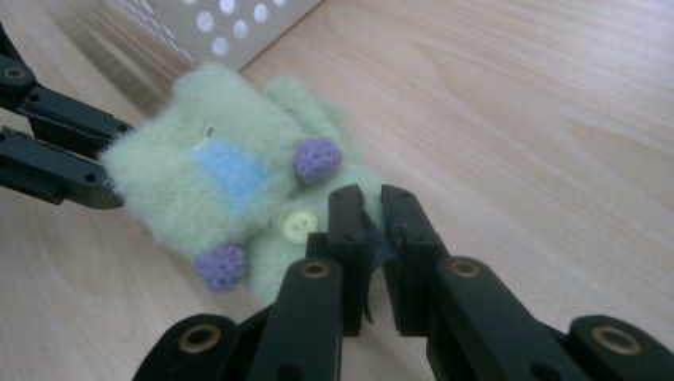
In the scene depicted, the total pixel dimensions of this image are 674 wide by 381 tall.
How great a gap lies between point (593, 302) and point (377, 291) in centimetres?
7.3

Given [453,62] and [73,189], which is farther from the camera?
[453,62]

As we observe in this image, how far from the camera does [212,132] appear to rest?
0.100 meters

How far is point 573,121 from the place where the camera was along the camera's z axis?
147 millimetres

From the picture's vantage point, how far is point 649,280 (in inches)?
4.54

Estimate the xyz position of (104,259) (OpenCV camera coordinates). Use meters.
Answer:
(-0.114, 0.034, 0.168)

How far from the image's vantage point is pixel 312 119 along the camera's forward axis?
11.6cm

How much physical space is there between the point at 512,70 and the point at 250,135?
0.444 ft

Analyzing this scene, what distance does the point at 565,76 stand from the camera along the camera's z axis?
0.515ft

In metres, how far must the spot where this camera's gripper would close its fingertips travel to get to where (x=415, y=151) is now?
0.058

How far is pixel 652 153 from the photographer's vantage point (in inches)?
5.25

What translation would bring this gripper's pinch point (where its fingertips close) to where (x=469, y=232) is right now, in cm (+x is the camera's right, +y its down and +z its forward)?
(4.4, 1.0, 2.3)

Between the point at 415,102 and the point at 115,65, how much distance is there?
209mm

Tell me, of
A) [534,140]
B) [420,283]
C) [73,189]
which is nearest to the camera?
[420,283]

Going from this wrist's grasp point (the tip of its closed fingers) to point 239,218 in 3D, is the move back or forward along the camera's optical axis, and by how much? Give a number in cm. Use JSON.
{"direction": "back", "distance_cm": 2.2}

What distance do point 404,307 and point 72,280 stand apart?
170mm

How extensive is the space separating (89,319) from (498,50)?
0.762 ft

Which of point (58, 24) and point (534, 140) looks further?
point (58, 24)

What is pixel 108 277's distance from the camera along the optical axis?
163mm

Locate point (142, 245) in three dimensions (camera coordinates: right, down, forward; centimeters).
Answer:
(-9.4, 2.7, 16.7)

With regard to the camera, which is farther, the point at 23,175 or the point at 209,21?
the point at 209,21

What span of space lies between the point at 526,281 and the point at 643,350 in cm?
7.8

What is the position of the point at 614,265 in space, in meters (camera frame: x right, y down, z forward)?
(0.097, 0.026, 0.119)

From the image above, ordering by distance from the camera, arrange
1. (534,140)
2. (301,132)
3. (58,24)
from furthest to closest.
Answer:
1. (58,24)
2. (534,140)
3. (301,132)

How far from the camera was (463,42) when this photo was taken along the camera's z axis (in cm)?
18.0

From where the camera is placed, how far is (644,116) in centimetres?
14.1

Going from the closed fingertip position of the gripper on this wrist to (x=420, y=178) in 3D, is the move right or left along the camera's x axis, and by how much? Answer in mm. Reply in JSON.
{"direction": "right", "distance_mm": 28}
